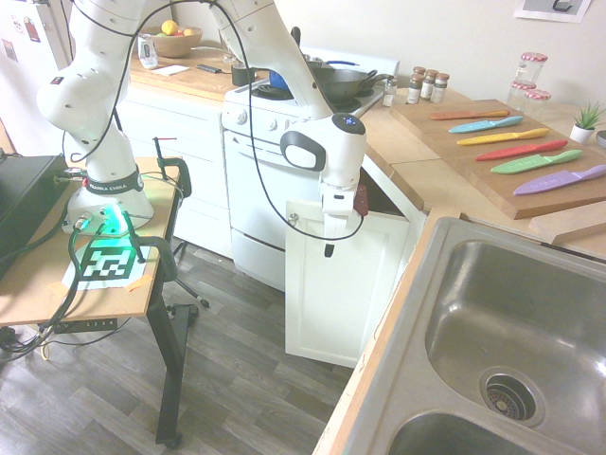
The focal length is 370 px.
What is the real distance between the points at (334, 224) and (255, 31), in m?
0.392
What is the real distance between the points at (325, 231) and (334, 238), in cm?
2.7
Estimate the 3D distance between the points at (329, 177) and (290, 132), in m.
0.124
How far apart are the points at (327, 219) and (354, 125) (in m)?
0.199
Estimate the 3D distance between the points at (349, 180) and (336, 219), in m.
0.086
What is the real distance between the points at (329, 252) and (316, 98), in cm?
36.1
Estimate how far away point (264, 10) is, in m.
0.637
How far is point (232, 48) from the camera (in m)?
0.677
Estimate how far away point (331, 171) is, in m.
0.771
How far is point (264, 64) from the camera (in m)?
0.706
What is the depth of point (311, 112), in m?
0.808
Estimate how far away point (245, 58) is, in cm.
68.0
